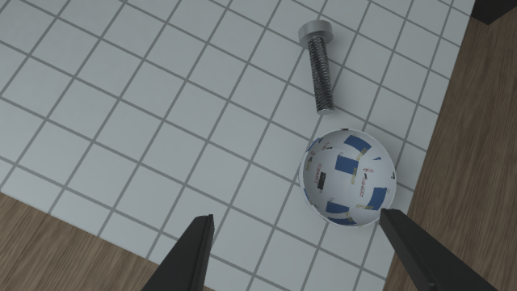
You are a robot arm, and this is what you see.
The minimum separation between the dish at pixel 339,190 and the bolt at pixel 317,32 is 2.4 centimetres.
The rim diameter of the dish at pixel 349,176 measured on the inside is 9.4 centimetres.
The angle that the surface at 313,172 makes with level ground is 0 deg.
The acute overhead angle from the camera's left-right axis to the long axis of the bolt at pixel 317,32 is 85 deg.
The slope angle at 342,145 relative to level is 61 deg.
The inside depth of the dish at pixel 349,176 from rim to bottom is 3.8 centimetres.
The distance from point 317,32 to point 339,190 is 17.2 centimetres.
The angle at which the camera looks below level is 76 deg.
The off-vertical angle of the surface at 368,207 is 23 deg.
